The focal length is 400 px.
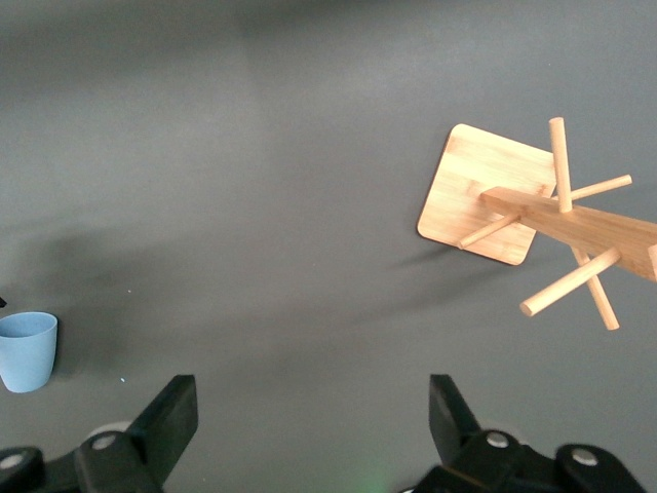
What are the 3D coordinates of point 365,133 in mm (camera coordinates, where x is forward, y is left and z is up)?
(552, -48, 160)

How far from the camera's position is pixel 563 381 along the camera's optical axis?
0.608 meters

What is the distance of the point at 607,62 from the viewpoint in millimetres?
516

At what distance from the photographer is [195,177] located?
1.897 feet

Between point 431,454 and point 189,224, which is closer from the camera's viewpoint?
point 189,224

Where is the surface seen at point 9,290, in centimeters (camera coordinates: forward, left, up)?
(63.3, 51.7, -6.8)

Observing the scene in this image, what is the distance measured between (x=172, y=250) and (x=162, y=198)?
0.078 m

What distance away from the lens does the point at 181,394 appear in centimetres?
13.6

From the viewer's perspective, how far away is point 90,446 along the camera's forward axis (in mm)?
104

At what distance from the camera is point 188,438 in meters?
0.145

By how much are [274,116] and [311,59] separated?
0.091 meters

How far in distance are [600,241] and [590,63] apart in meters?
0.366

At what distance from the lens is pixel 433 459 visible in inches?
25.48

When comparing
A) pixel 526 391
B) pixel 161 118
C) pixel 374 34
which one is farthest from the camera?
pixel 526 391

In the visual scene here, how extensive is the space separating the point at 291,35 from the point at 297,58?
0.098 feet

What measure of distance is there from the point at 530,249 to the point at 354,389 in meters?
0.341

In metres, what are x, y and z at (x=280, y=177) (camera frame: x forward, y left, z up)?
(0.571, 0.072, 0.102)

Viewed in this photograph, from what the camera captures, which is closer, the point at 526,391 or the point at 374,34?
the point at 374,34

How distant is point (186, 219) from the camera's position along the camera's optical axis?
23.29 inches

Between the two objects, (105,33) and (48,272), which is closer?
(105,33)

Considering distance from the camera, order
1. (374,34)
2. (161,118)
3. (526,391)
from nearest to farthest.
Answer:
(374,34), (161,118), (526,391)

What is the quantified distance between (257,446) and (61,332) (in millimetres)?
373

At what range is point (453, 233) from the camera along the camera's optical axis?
0.566 meters
